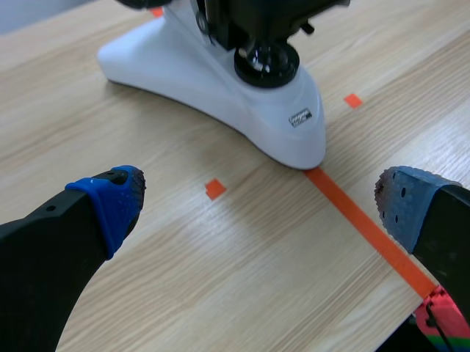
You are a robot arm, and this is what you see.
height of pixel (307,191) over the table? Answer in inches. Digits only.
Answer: 0.0
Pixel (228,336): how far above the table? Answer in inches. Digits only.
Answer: 0.0
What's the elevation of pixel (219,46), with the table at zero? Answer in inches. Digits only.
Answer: 3.3
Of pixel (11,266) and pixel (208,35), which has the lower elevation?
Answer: pixel (208,35)
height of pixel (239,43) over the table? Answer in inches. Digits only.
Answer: 3.7
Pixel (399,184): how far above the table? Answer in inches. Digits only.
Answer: 7.8
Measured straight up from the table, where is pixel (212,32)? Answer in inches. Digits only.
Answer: 3.9
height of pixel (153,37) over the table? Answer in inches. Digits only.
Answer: 2.5
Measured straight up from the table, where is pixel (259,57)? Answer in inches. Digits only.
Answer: 3.7
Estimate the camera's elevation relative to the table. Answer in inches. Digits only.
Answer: 11.2
